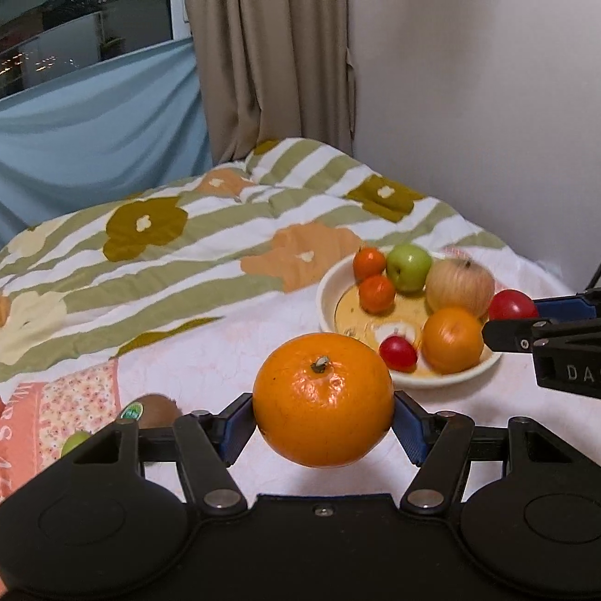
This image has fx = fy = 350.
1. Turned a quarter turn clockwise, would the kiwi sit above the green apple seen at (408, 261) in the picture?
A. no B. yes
B
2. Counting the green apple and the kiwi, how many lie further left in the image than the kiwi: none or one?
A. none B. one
A
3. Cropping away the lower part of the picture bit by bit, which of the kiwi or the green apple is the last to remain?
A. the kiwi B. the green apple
B
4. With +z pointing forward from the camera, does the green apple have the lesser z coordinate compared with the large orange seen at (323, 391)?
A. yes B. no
B
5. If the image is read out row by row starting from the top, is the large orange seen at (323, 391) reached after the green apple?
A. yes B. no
A
